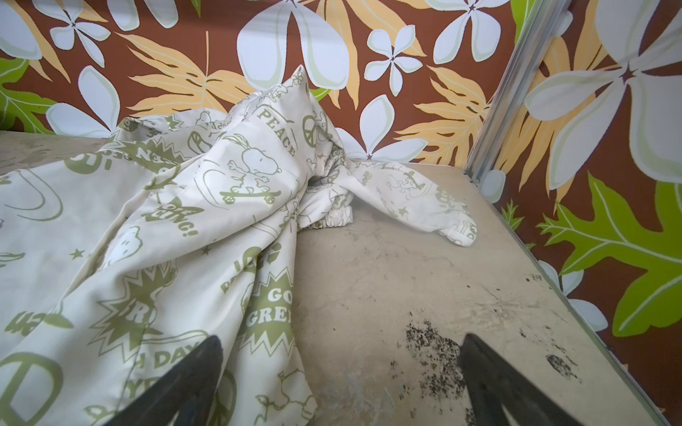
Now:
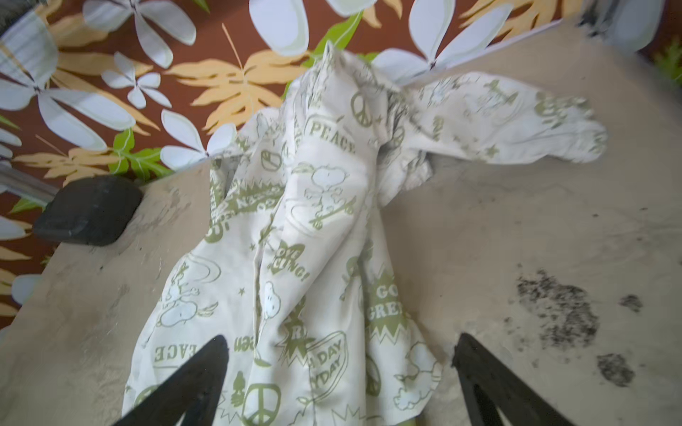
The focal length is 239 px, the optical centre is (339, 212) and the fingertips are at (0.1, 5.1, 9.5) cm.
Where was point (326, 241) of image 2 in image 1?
[233, 214]
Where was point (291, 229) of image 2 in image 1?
[195, 191]
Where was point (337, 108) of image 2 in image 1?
[291, 113]
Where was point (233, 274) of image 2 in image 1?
[79, 226]
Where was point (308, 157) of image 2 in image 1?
[247, 133]
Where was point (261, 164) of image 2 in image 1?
[187, 140]
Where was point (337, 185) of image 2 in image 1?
[266, 174]
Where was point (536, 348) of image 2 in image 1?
[415, 396]
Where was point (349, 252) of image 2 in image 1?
[253, 241]
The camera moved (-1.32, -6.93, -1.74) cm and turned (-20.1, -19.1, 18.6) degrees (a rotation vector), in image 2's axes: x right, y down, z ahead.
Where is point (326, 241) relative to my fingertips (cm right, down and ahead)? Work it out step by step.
In image 1: (233, 214)
Lens distortion: small
Without the rotation = (233, 214) rotated by (20.1, 19.1, -18.6) degrees = (308, 152)
Disparity in y = 152 - 241 = -89 px
Pixels from centre = 152 - 212 = -60 px
Depth = (focal length × move down - pixels from centre × move ahead) / disparity = (239 × (-6.93) - (-60) × (-1.74)) / (-89) = (-1656.27 - 104.4) / (-89) = -1760.67 / (-89) = 19.8 cm
Right of the camera = (x - centre x) × depth / focal length = (326 - 339) × 19.8 / 239 = -1.1 cm
Down from the camera = (y - centre y) × depth / focal length = (241 - 212) × 19.8 / 239 = 2.4 cm
From the fingertips = (right, down, depth) - fingertips = (-1.1, 2.4, 19.8) - (0.1, 5.1, 9.5) = (-1.2, -2.7, 10.3) cm
If I closed now, would that point be between the fingertips? no
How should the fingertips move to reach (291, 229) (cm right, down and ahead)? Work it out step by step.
In image 1: (195, 191)
Lens distortion: small
Without the rotation = (195, 191) rotated by (20.1, 19.1, -18.6) degrees = (270, 143)
Disparity in y = 143 - 229 = -86 px
Pixels from centre = 143 - 212 = -69 px
Depth = (focal length × move down - pixels from centre × move ahead) / disparity = (239 × (-6.93) - (-69) × (-1.74)) / (-86) = (-1656.27 - 120.06) / (-86) = -1776.33 / (-86) = 20.7 cm
Right of the camera = (x - centre x) × depth / focal length = (291 - 339) × 20.7 / 239 = -4.2 cm
Down from the camera = (y - centre y) × depth / focal length = (229 - 212) × 20.7 / 239 = 1.5 cm
From the fingertips = (right, down, depth) - fingertips = (-4.2, 1.5, 20.7) - (0.1, 5.1, 9.5) = (-4.3, -3.6, 11.2) cm
If I closed now, would that point be between the fingertips? no
